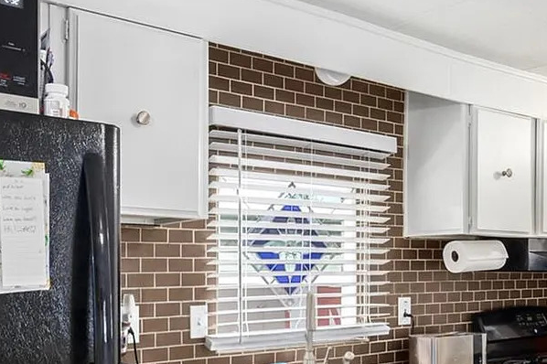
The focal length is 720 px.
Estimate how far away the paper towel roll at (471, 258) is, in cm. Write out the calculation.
Edges: (442, 258), (508, 255)
True size ≈ 30.4 cm
Apparent size = √((508 − 442)² + (258 − 255)²) = 66 px
Distance from the camera = focal length × true size / apparent size = 720 × 30.4 / 66 = 331.6 cm
